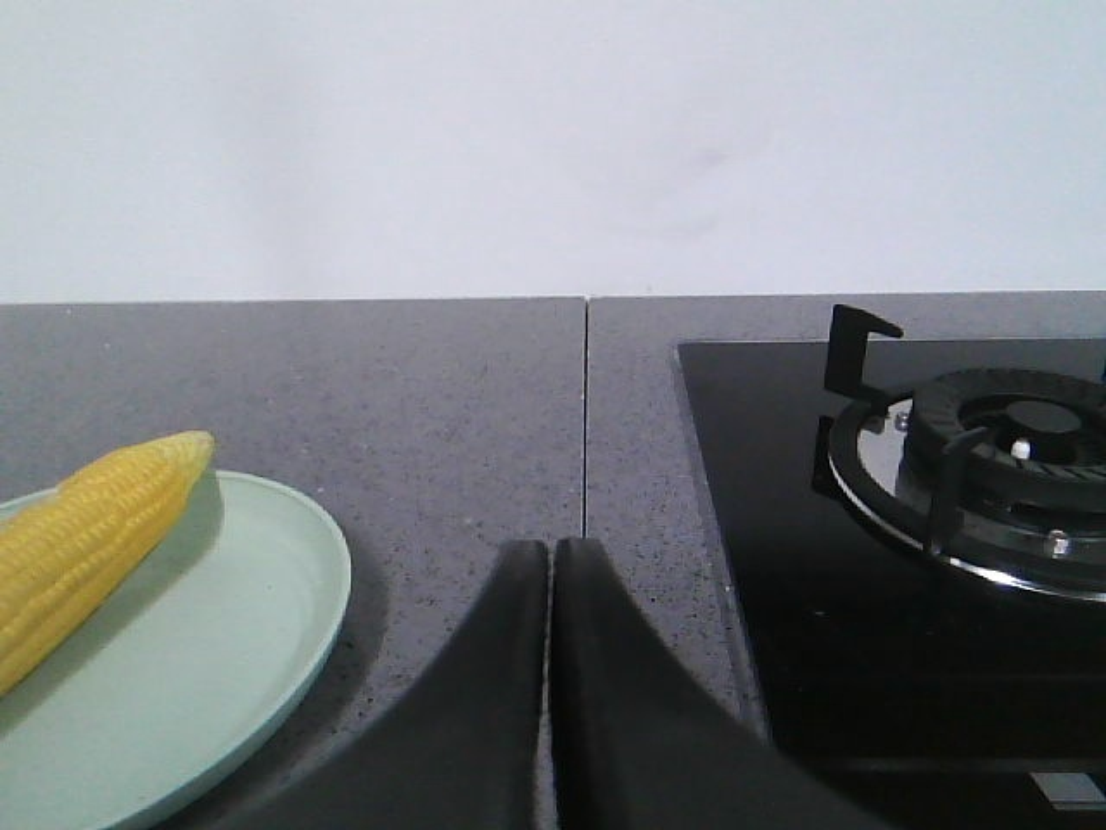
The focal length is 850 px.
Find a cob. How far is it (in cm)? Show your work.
Location: (71, 545)
Endpoints: (41, 500), (121, 580)
Span in pixels = √((121 - 41)² + (580 - 500)²) = 113 px
True span ≈ 4.1 cm
Depth = focal length · true span / span in pixels = 850 · 4.1 / 113 = 30.8 cm
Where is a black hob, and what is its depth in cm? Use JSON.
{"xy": [930, 687], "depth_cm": 29.2}
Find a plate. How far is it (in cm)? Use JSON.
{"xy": [204, 649], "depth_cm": 30.7}
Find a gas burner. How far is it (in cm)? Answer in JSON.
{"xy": [977, 466], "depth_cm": 36.5}
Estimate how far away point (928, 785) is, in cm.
25.6
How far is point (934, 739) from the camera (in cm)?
27.2
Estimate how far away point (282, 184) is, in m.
0.632
